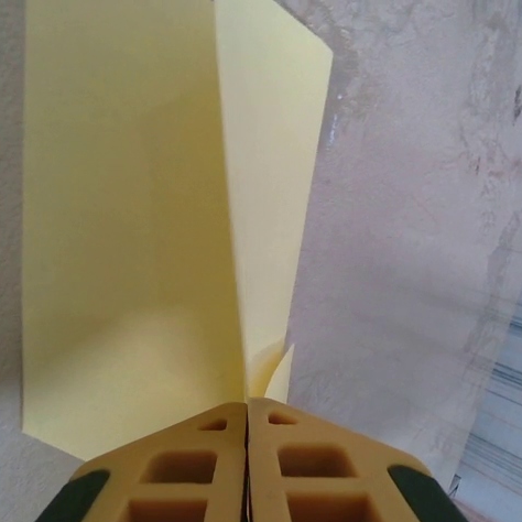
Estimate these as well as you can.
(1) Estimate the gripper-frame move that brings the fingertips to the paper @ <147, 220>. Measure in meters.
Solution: From the current fingertip position, the paper @ <147, 220> is reached by moving 0.025 metres left, 0.034 metres up and 0.032 metres forward.
